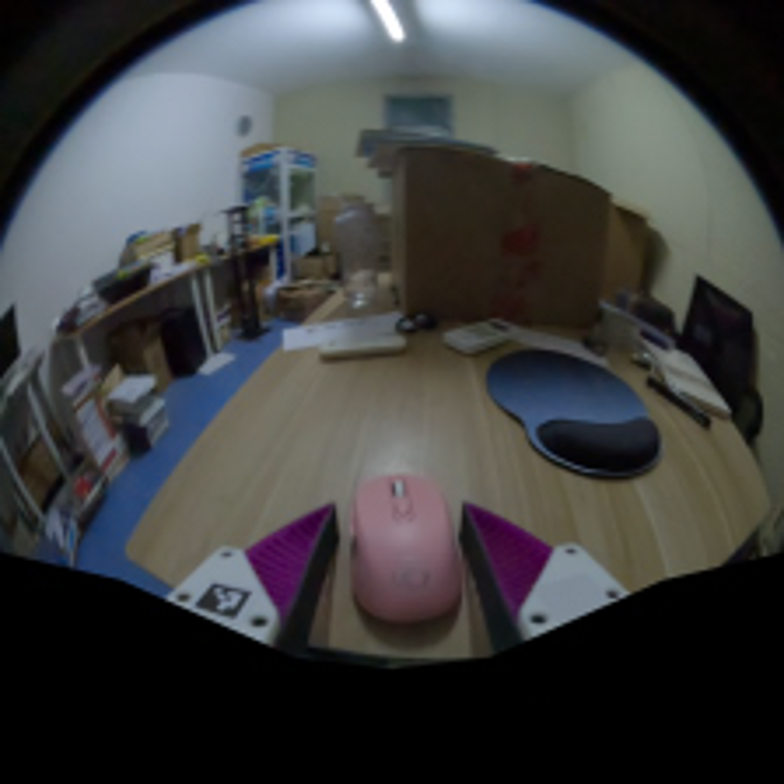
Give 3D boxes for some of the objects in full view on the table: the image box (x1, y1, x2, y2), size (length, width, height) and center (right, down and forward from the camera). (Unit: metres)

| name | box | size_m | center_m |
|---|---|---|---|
| pink computer mouse | [350, 476, 462, 623] | [0.095, 0.059, 0.038] | [0.007, 0.092, 0.165] |

